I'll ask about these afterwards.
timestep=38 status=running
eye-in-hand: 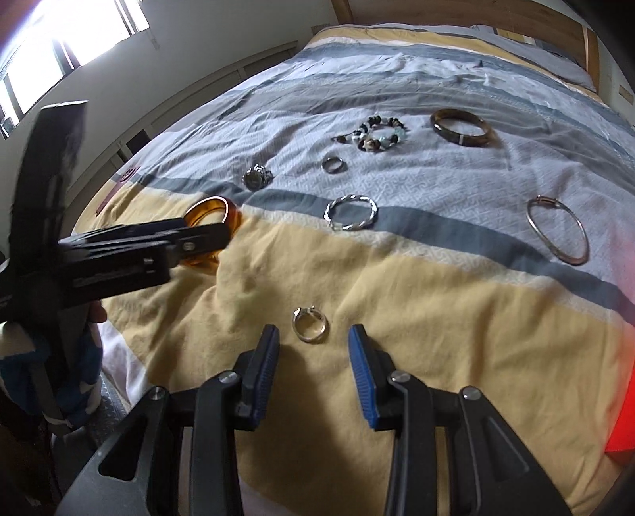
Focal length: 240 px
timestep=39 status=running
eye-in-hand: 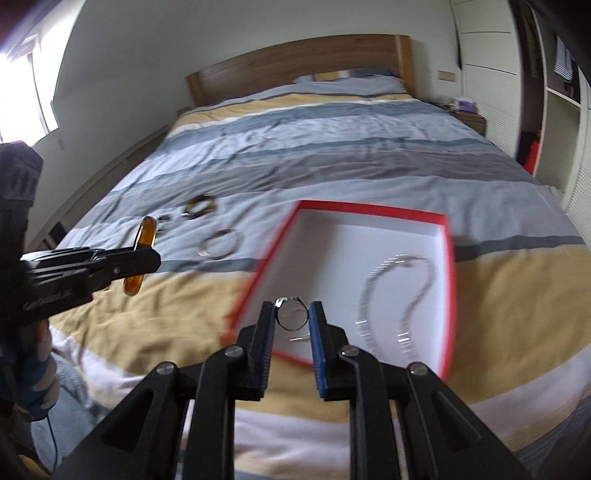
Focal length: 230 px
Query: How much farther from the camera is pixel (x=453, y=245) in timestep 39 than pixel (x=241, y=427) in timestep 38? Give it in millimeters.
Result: 181 mm
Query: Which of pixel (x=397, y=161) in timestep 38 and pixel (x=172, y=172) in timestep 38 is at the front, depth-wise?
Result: pixel (x=397, y=161) in timestep 38
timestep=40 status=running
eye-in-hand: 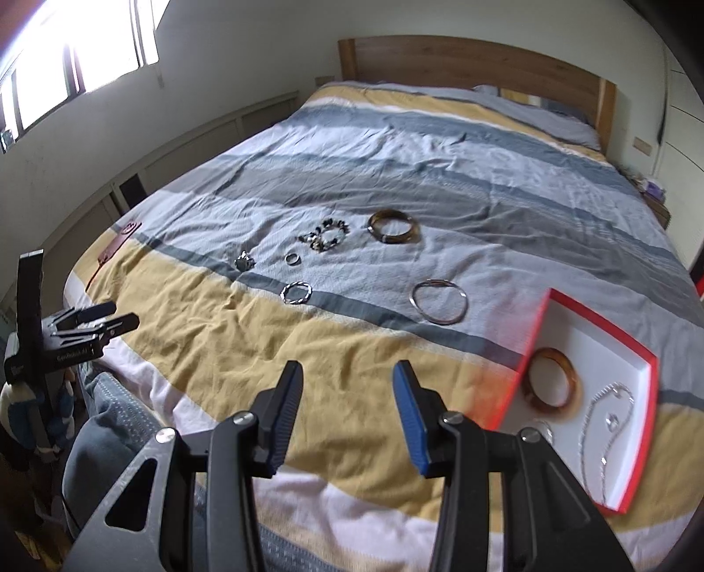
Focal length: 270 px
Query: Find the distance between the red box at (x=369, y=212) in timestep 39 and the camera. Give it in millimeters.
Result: 286 mm
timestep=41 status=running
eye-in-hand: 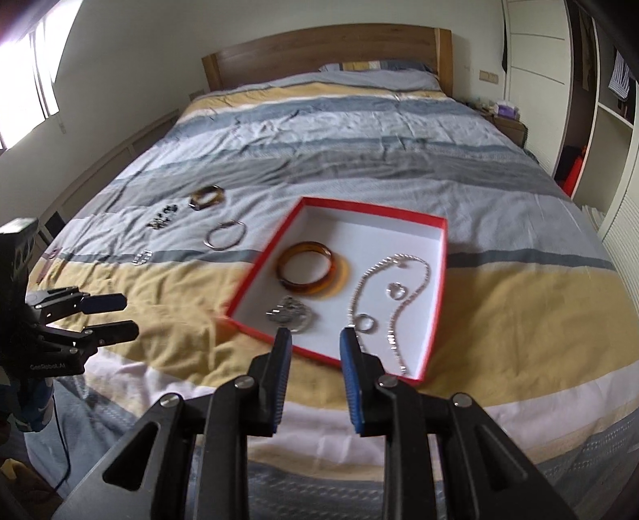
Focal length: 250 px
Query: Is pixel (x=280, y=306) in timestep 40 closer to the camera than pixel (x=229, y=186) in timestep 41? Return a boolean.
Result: true
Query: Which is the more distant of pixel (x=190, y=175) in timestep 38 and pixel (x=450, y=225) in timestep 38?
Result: pixel (x=190, y=175) in timestep 38
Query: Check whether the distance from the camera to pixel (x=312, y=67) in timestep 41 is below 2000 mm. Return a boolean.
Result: true
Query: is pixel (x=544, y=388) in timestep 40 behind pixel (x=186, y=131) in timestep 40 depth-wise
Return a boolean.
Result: false
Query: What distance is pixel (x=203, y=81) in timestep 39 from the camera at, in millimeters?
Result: 1461 mm
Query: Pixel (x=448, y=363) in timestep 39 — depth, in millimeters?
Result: 135 mm
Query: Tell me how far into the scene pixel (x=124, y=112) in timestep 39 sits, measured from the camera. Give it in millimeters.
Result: 1276 mm
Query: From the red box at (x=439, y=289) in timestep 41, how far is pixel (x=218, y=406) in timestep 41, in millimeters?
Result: 233 mm
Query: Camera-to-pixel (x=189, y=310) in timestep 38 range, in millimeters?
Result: 166 mm
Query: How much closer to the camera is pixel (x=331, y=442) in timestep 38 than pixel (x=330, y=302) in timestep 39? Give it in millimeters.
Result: 159 mm
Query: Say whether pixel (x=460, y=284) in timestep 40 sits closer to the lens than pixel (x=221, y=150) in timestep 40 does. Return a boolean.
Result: true
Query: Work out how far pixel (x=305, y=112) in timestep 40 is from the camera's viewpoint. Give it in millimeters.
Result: 1131 mm
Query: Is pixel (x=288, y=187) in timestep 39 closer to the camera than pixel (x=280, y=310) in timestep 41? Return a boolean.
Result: false
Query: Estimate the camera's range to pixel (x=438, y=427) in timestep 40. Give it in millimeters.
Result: 75 mm
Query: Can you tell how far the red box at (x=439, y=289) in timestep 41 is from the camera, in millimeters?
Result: 235 mm
